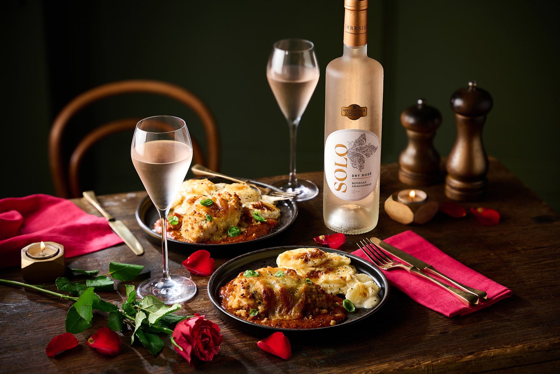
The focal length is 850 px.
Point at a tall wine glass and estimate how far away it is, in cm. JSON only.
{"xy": [162, 188], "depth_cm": 95.7}
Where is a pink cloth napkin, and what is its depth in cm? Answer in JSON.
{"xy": [444, 266], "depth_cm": 106.6}
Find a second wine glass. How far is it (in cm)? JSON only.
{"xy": [293, 98], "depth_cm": 124.7}
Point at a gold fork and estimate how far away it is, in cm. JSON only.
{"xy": [412, 270], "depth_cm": 103.1}
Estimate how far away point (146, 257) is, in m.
1.097
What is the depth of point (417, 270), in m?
1.031
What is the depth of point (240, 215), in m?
1.117
